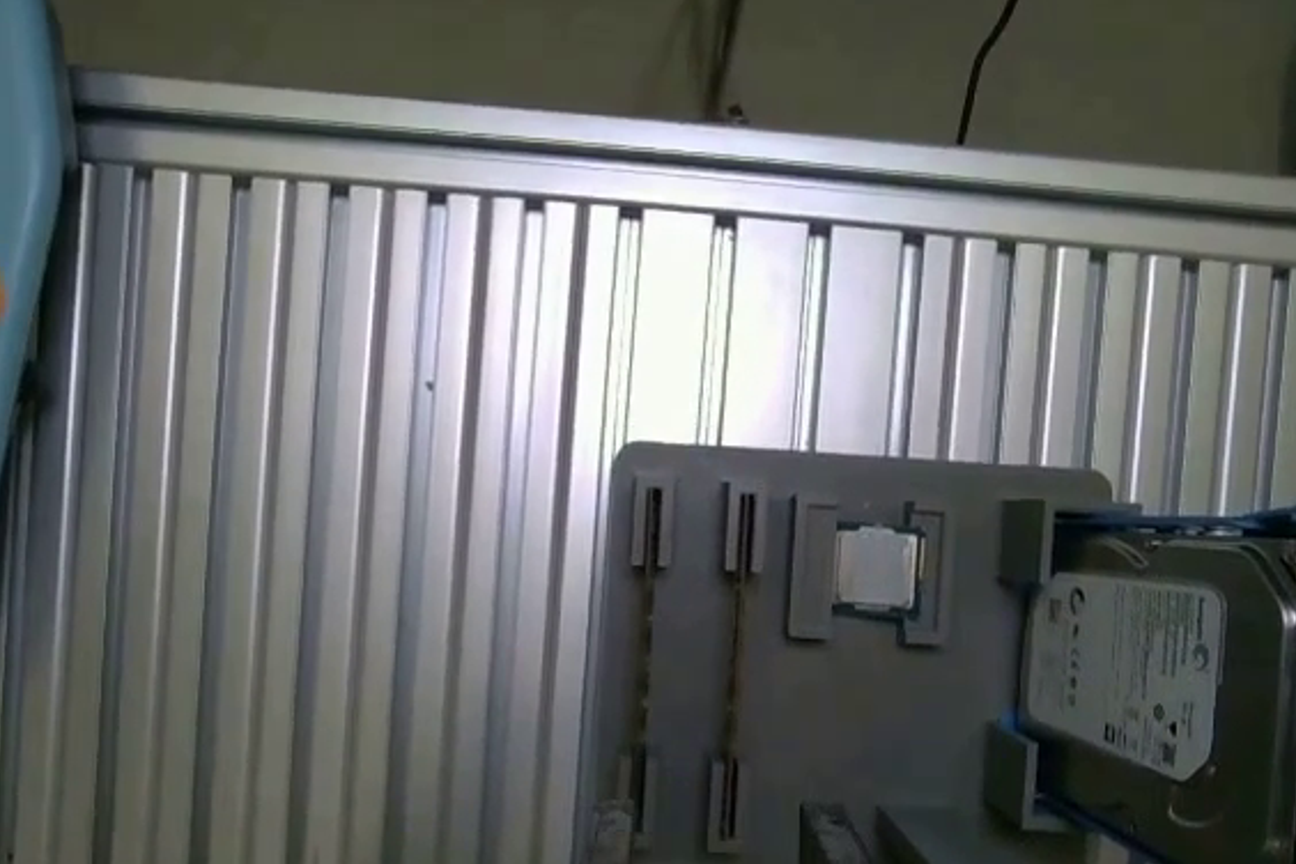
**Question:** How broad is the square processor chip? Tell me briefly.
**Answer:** 3.3 cm or so.

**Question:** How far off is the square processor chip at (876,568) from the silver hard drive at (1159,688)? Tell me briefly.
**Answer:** approx 11.3 cm

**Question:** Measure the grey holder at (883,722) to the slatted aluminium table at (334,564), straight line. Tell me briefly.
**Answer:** Looks like 23.4 cm.

